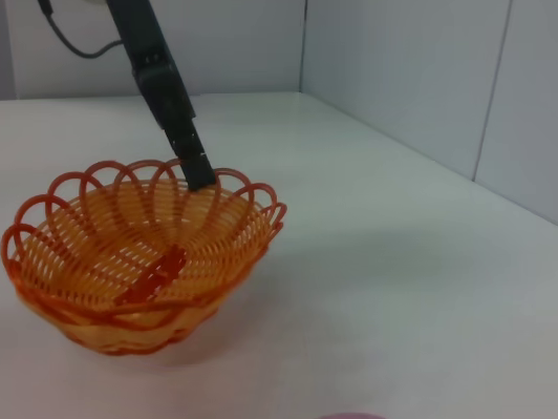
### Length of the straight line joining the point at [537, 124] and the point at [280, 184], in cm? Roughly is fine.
24cm

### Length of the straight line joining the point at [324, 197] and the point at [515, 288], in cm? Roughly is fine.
20cm

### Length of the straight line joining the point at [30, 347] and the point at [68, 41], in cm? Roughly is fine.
56cm

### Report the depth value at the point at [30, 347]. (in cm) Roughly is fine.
36cm

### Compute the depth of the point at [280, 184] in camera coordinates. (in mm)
613mm

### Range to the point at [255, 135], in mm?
751mm

